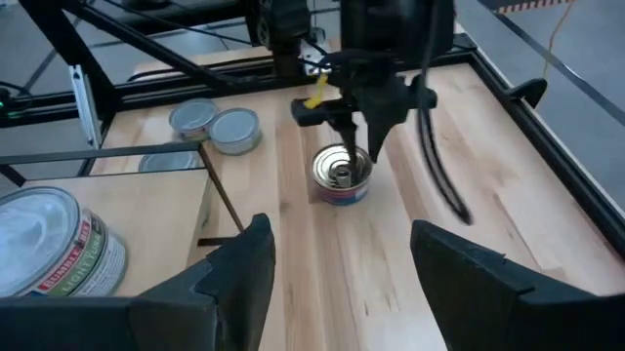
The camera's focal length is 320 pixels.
### Where in the image can you see a can? (Use 'skip' if it's out of view.)
342,177

### Determine the distance from pixel 467,159 to pixel 483,28. Write numbers in words.
Two hundred thirty-eight centimetres.

